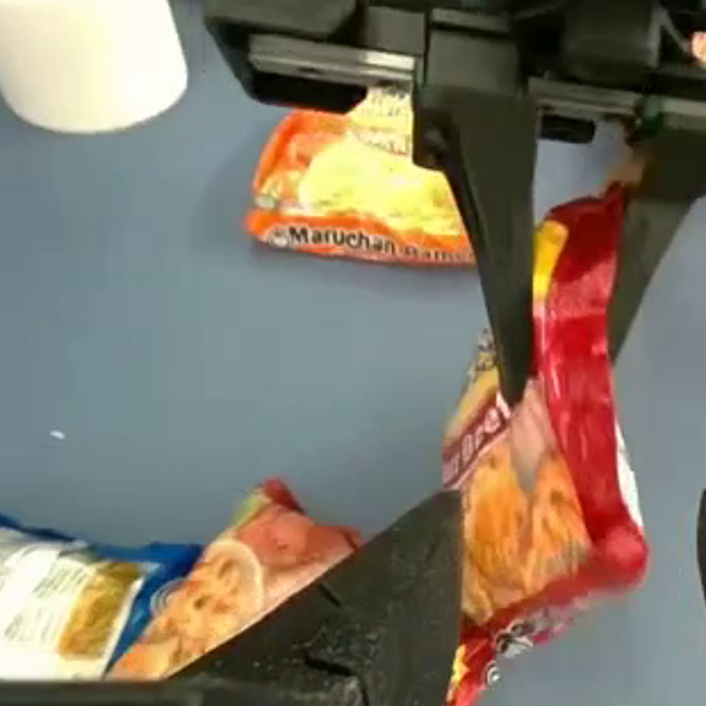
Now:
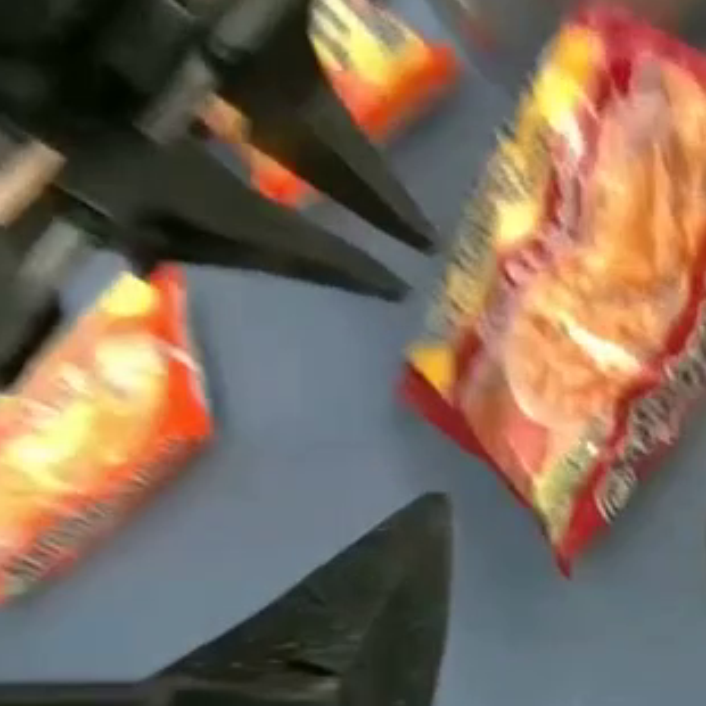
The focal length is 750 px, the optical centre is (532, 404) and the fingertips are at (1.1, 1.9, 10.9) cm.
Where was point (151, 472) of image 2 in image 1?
[441, 256]
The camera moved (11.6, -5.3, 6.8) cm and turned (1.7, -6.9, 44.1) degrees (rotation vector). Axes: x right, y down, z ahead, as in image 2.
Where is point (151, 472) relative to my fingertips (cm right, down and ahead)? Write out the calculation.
In image 1: (441, 256)
Lens distortion: small
Corrected for the turn = (441, 256) rotated by (-1.7, 6.9, -44.1) degrees = (456, 349)
Parallax in x = 456 - 151 = 305 px
Pixels from centre = 456 - 532 = -76 px
Depth = (focal length * move right - pixels from centre * move ahead) / parallax = (750 * 11.6 - (-76) * 6.8) / 305 = (8700 - (-516.8)) / 305 = 9216.8 / 305 = 30.2 cm
Right of the camera: about -15.5 cm
Down from the camera: about 2.8 cm
Offset = (right, down, depth) - fingertips = (-15.5, 2.8, 30.2) - (1.1, 1.9, 10.9) = (-16.6, 0.9, 19.3) cm
Would the fingertips close on that exact spot? no
